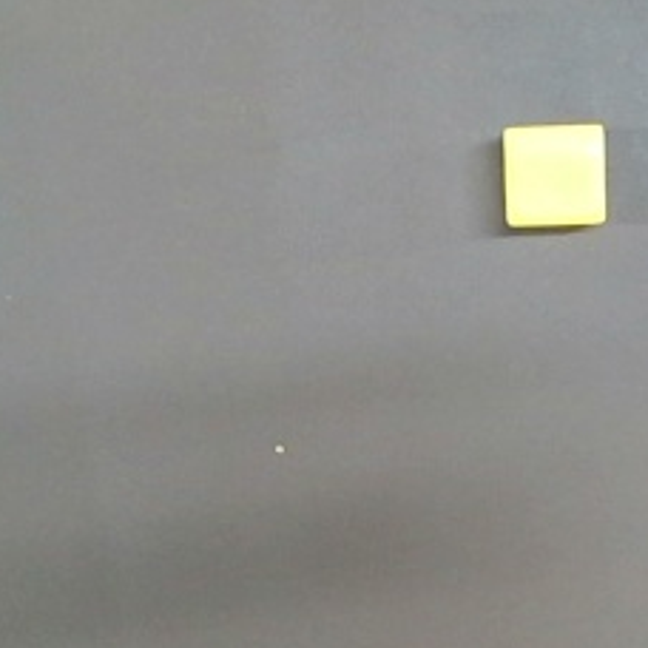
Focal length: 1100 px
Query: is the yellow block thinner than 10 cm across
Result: yes
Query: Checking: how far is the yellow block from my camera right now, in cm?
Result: 55
